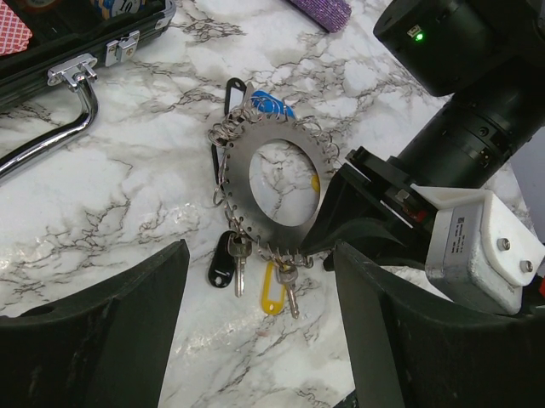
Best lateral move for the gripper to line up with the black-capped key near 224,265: left.
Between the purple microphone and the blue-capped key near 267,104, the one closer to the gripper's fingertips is the blue-capped key.
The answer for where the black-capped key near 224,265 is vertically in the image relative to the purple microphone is down.
